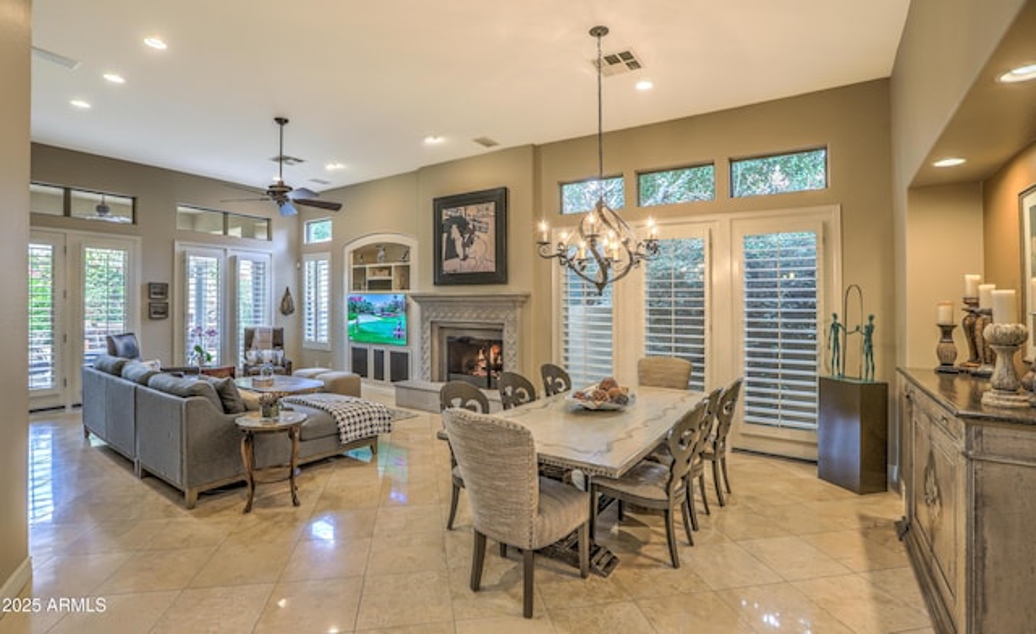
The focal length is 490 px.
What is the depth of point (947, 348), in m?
3.09
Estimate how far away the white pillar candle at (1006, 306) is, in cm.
226.2
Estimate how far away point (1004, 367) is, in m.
2.04
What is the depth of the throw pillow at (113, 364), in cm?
486.7
